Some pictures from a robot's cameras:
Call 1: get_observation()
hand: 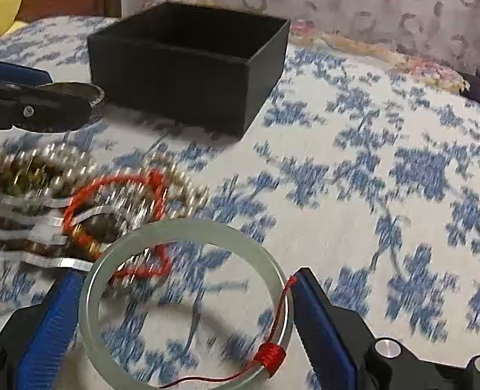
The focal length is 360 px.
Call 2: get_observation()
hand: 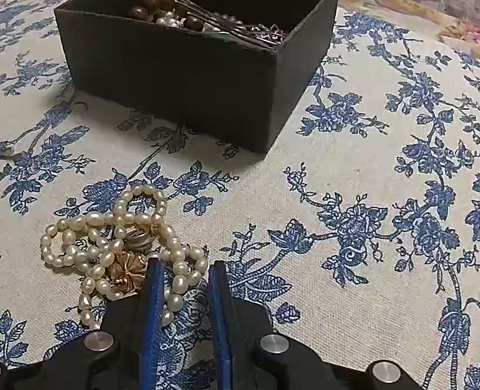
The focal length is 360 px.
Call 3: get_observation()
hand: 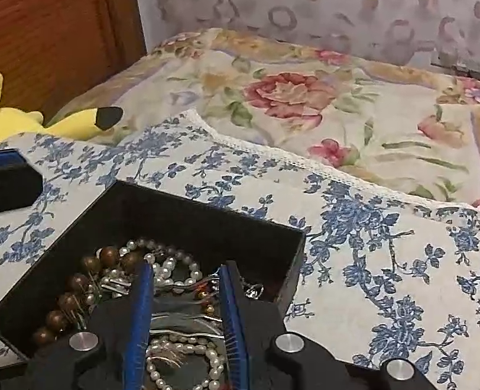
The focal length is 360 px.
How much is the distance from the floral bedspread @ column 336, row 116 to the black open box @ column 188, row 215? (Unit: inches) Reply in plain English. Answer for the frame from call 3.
The distance is about 31.4 inches.

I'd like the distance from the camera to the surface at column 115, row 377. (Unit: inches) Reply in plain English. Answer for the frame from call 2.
2.7 inches.

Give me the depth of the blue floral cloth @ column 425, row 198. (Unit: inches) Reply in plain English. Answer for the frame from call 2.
Depth: 6.5 inches.

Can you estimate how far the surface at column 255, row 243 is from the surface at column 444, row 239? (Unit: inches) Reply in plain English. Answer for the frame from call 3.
Roughly 6.2 inches.

